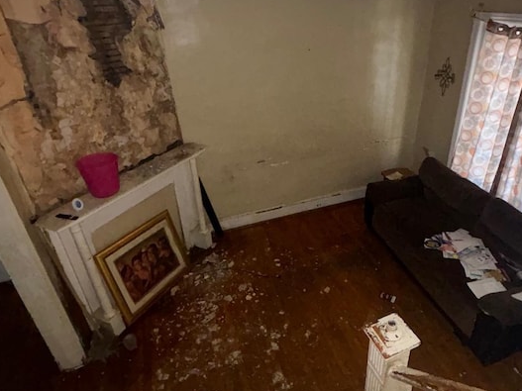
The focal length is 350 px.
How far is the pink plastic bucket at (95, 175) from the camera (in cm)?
234.8
